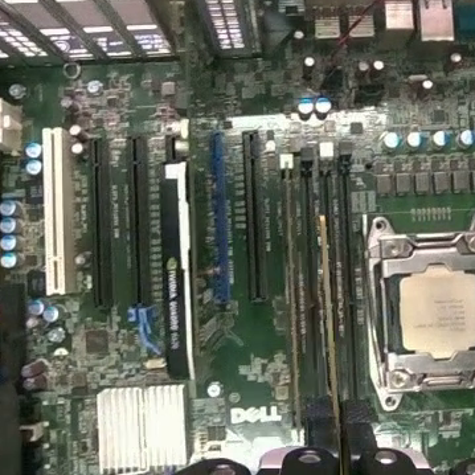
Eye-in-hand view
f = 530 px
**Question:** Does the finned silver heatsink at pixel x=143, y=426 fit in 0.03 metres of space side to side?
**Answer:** No

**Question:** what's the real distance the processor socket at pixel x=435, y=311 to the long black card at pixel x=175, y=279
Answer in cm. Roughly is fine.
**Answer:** 14 centimetres

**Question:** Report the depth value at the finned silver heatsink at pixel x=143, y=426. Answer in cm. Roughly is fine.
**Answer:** 27 centimetres

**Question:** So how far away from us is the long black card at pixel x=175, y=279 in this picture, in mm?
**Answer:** 211 millimetres

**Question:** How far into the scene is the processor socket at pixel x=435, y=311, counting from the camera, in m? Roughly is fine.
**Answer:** 0.28 metres

